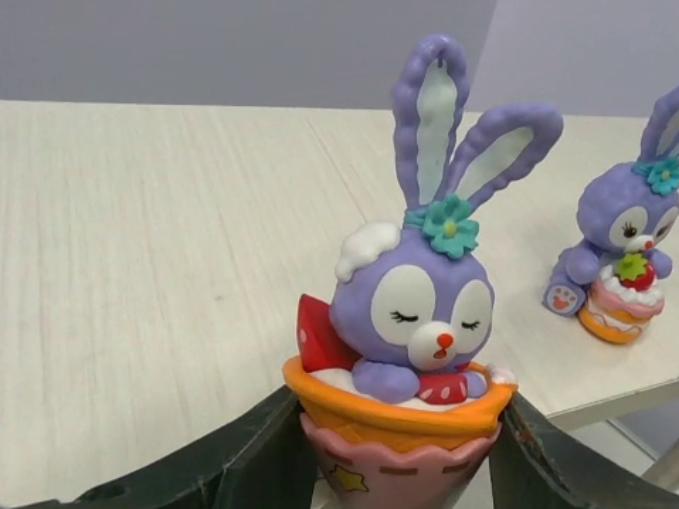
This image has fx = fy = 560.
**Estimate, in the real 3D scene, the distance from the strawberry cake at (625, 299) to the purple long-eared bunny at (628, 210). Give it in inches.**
1.2 in

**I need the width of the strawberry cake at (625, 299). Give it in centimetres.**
3.1 cm

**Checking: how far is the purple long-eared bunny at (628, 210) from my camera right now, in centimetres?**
18.0 cm

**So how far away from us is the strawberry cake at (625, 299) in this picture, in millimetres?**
189 mm

